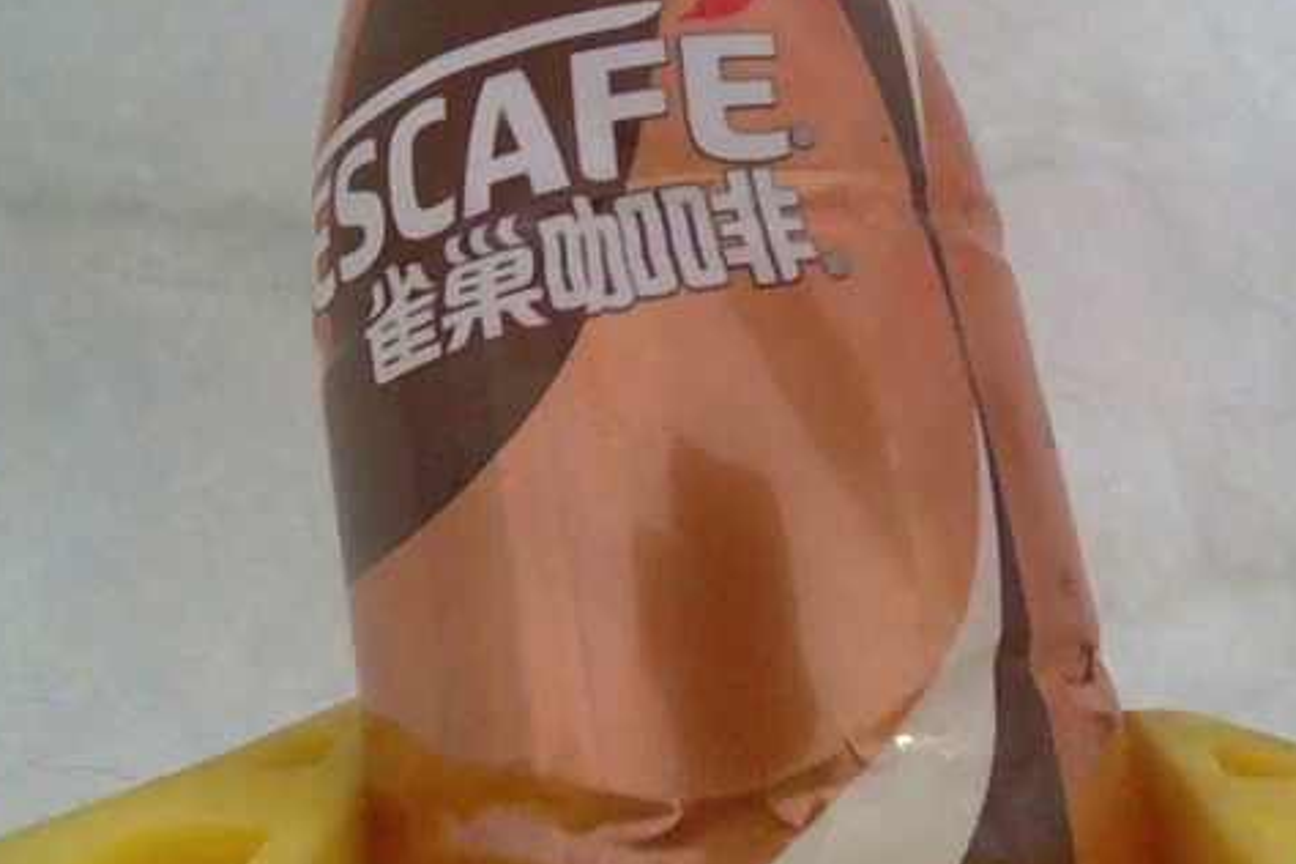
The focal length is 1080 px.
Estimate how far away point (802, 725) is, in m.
0.060
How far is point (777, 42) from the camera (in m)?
0.074
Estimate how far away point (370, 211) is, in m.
0.074
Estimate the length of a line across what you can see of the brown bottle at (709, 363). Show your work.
Real size: about 5.0 cm
Endpoints: (327, 405), (1022, 329)
Apparent size = sqrt((1022 - 327)^2 + (405 - 329)^2) = 699 px
